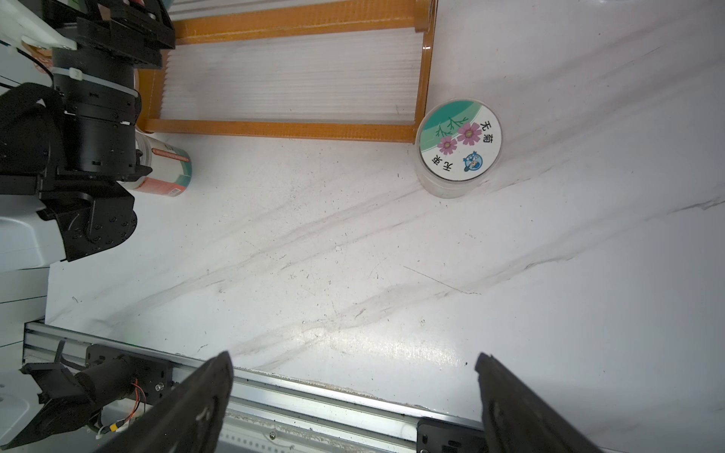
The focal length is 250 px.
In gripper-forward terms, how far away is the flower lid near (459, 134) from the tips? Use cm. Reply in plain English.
To be level with the flower lid near (459, 134), the gripper must still advance 20.2 centimetres.
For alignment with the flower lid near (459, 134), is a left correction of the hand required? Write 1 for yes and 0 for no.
0
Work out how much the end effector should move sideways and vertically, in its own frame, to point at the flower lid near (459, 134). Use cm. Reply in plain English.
The alignment correction needed for the flower lid near (459, 134) in the end effector's frame is 10.4 centimetres right and 5.2 centimetres up.
